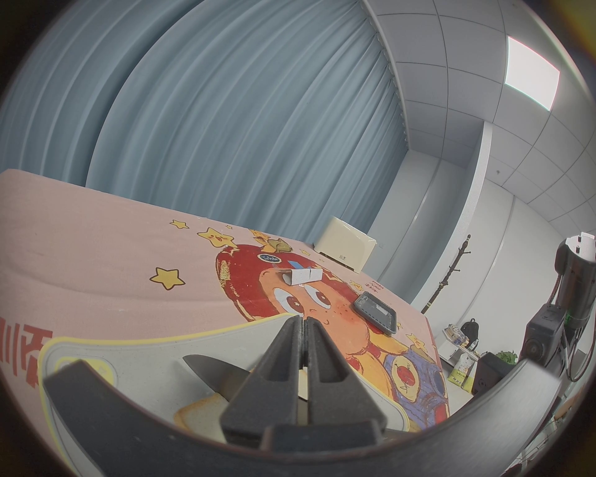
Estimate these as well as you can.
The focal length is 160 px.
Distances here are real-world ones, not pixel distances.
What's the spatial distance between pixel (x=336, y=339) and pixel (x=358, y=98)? 178.2 cm
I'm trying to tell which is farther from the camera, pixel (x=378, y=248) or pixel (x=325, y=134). pixel (x=378, y=248)
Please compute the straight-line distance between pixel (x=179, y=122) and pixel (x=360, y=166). 171.6 cm
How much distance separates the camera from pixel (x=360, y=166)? 166.9 cm
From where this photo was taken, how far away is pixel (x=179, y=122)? 53.4 cm
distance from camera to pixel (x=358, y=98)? 113.7 cm
